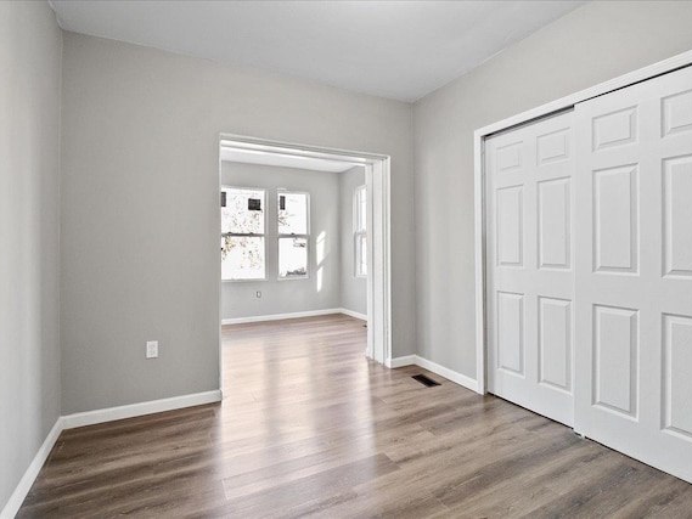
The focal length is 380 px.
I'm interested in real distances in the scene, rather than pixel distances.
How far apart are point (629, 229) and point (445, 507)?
68.6 inches

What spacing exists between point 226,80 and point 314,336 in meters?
3.35

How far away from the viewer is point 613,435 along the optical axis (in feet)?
7.03

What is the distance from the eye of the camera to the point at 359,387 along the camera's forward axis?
10.6ft

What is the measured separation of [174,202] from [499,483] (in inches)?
109

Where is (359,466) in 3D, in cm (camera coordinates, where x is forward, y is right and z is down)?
(204, 7, 112)

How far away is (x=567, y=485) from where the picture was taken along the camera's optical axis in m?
1.84

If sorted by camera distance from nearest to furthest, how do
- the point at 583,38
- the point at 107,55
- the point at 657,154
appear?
the point at 657,154 < the point at 583,38 < the point at 107,55

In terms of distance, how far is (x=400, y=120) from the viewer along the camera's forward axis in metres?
3.80

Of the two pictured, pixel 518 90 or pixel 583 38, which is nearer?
pixel 583 38

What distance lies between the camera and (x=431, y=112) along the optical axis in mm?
3589

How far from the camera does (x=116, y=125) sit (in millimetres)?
2703

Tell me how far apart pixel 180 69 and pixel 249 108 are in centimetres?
55

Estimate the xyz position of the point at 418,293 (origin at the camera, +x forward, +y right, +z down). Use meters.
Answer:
(3.83, 0.75, 0.35)

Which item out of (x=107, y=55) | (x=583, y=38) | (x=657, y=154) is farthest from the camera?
(x=107, y=55)

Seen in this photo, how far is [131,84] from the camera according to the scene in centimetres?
275

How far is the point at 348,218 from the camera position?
7.03 metres

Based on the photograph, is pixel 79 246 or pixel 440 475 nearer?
pixel 440 475

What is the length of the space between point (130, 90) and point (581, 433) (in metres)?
3.80

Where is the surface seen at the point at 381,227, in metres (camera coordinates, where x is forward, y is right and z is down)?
(3.82, 0.36, -0.32)

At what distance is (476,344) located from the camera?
3108 mm

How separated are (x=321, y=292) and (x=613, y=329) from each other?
5344mm

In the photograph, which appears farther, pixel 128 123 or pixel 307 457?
pixel 128 123
